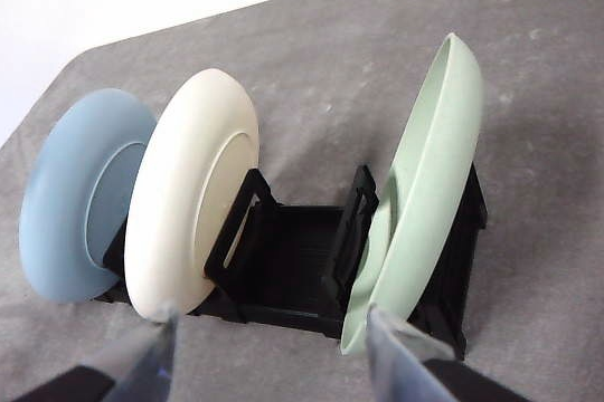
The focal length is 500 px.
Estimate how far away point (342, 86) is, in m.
0.563
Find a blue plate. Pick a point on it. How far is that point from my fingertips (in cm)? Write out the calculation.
Where the fingertips would meet: at (272, 319), depth ≈ 13.4 cm
Blue plate: at (78, 190), depth ≈ 38.6 cm
Ahead = object depth − fingertip depth = 38.6 − 13.4 = 25.2 cm
Right of the fingertips ≈ -14.8 cm
Down from the fingertips ≈ -5.0 cm
Straight-line distance = √(ahead² + right² + down²) = √(25.2² + (-14.8)² + (-5.0)²) = 29.6 cm
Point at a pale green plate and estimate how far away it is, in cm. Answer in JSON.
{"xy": [422, 194], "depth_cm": 21.9}
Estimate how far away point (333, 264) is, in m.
0.344
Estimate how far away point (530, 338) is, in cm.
31.9
